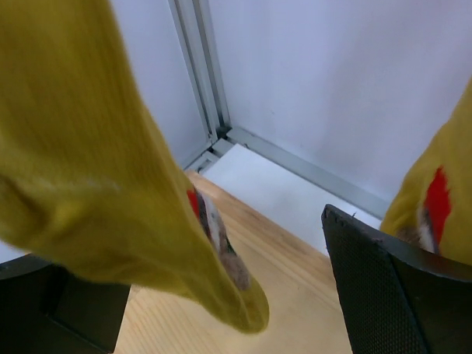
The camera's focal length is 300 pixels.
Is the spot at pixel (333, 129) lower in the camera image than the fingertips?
no
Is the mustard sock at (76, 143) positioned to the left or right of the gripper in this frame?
left
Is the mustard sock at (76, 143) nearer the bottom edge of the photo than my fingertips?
no
